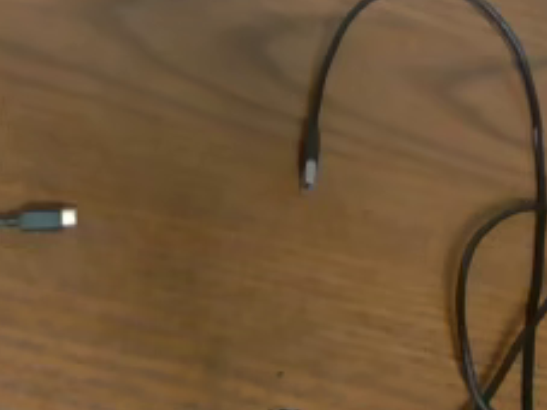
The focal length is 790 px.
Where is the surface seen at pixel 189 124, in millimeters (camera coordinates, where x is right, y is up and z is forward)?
(-45, 43, 416)

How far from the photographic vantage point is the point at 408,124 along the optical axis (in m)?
0.44

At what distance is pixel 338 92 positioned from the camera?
44.2 centimetres

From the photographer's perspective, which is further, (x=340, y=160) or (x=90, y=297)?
(x=340, y=160)

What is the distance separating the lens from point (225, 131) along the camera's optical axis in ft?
1.38

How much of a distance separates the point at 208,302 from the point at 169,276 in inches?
0.91

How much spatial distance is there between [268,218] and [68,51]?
140mm

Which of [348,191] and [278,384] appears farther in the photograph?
[348,191]

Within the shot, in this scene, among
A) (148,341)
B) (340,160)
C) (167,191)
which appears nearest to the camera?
(148,341)

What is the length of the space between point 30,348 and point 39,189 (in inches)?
3.12

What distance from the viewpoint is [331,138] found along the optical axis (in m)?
0.43

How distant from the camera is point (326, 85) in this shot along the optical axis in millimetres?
442

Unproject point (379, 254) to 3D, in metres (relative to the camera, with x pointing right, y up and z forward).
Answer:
(0.055, -0.025, 0.413)

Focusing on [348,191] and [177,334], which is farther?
[348,191]

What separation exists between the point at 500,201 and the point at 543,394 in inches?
4.11

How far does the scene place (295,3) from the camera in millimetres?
457

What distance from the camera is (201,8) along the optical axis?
443mm

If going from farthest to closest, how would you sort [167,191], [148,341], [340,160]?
[340,160] → [167,191] → [148,341]

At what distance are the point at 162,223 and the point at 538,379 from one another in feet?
0.68

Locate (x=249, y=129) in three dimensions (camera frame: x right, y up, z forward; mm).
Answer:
(-14, 41, 422)

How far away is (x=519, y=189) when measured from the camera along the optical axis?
0.45m

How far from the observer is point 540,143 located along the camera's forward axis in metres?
0.46

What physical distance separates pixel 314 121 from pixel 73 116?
129 mm
